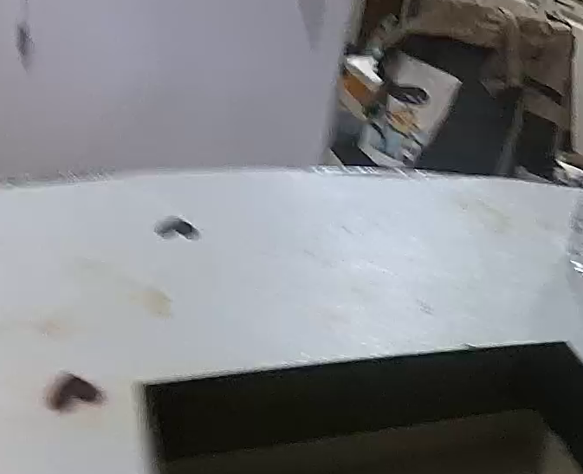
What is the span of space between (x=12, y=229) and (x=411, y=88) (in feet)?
3.11

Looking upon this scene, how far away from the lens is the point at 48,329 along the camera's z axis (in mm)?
345

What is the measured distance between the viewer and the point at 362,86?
1.33m

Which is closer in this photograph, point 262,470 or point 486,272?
point 262,470

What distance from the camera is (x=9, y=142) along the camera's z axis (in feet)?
3.58

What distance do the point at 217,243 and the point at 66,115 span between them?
2.567ft

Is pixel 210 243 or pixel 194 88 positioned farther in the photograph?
pixel 194 88

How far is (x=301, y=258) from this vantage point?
44.1 cm

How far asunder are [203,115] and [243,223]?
2.503 ft

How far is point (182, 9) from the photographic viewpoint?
3.538 ft

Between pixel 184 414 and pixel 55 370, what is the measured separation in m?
0.12

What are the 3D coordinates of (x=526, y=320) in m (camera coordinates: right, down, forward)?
(0.158, 0.053, 0.415)

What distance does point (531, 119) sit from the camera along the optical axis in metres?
1.34

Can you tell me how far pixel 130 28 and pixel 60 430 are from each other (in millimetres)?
923

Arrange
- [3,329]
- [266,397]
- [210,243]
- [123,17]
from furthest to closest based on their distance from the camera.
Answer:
[123,17] > [210,243] > [3,329] > [266,397]

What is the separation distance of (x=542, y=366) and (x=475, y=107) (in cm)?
105.6

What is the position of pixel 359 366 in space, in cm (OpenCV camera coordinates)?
(2.7, 5.1, 25.2)

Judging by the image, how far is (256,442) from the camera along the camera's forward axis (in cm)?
25.5

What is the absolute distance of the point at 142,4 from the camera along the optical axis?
105.3 cm

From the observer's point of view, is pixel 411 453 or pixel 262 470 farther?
pixel 411 453

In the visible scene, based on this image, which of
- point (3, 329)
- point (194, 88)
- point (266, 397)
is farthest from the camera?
point (194, 88)

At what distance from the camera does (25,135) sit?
109.5 cm

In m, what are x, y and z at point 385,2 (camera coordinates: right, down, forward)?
(0.429, -1.199, 3.091)
